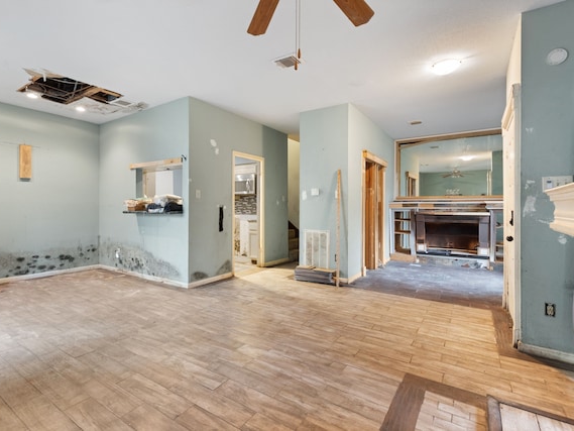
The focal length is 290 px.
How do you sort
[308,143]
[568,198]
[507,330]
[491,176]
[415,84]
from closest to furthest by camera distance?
1. [568,198]
2. [507,330]
3. [415,84]
4. [308,143]
5. [491,176]

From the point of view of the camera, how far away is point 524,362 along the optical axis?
225cm

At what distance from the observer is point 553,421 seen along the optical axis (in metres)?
1.58

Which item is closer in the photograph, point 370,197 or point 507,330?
point 507,330

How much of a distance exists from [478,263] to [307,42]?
5250mm

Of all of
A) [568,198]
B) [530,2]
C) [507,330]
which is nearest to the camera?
[568,198]

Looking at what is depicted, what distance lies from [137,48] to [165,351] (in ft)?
9.50

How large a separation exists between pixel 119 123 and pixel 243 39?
357 cm

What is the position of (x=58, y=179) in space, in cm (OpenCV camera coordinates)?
(-405, -64, 495)

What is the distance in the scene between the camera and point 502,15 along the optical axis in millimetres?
2491

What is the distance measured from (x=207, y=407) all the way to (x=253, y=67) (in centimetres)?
324

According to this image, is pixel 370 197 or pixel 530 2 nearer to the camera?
pixel 530 2

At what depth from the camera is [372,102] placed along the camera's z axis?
4472 millimetres

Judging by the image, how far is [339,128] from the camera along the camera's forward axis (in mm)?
4533

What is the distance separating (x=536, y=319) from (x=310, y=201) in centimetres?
309

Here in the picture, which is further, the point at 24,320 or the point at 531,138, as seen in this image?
the point at 24,320

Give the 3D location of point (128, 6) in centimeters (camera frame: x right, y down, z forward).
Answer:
(-127, -167, 226)

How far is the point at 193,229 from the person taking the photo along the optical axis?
4.25m

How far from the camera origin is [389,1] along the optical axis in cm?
228

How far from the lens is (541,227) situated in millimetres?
2388

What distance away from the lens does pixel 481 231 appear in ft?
19.0

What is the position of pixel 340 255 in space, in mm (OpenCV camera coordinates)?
(818, 623, 4527)

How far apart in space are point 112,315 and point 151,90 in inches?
115
